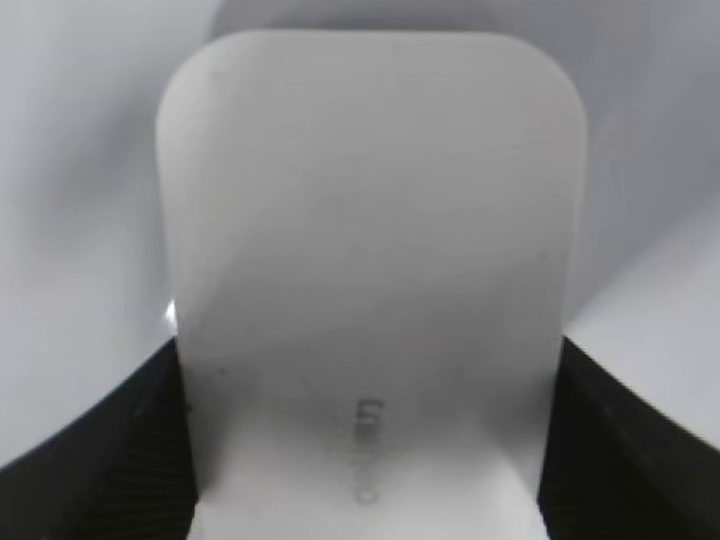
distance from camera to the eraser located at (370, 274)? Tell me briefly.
From the lens, the eraser located at (370, 274) is about 8.9 cm away.
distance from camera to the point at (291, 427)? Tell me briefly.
From the lens, the point at (291, 427) is about 9.9 cm away.
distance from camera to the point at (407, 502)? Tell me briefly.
From the lens, the point at (407, 502) is about 10.5 cm away.
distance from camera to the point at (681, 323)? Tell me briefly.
From the lens, the point at (681, 323) is about 13.4 cm away.
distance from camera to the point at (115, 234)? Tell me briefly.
From the lens, the point at (115, 234) is about 12.1 cm away.
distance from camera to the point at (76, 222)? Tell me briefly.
From the lens, the point at (76, 222) is about 11.9 cm away.
